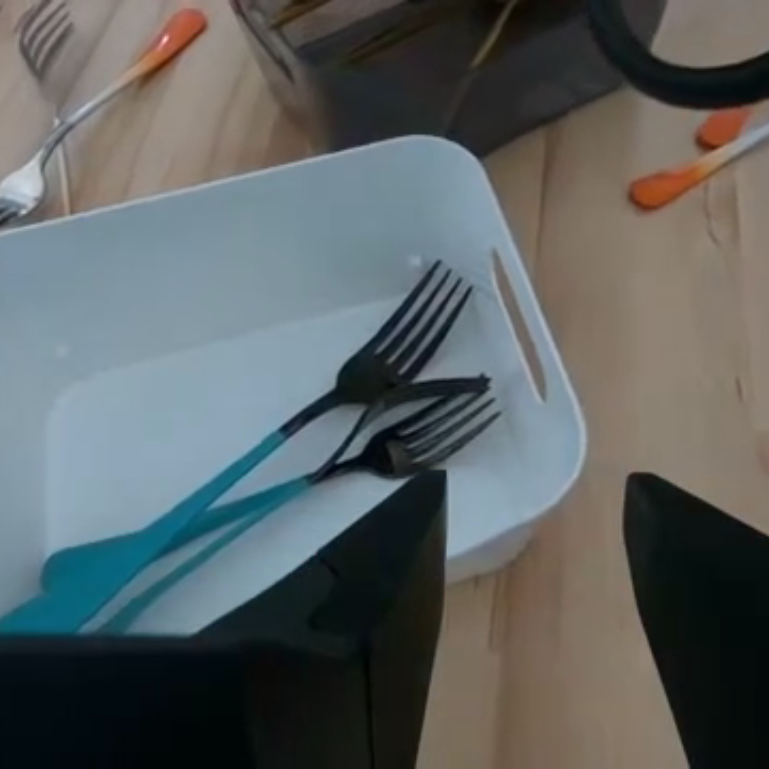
If I crop the image to keep only what lies right of the gripper, will the blue handle at <278, 494> still be in the crop?
(A) yes
(B) no
(B) no
If the goal is to get the white tray at <112, 338> nearer the photo's vertical midline, should I tap its right or left side?
(A) right
(B) left
(B) left
